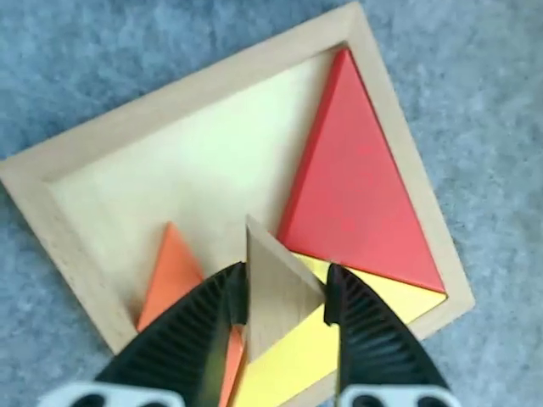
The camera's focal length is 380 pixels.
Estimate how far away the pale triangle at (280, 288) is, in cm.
10.9
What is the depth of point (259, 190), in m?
0.130
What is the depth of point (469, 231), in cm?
15.6
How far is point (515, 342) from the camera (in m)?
0.169
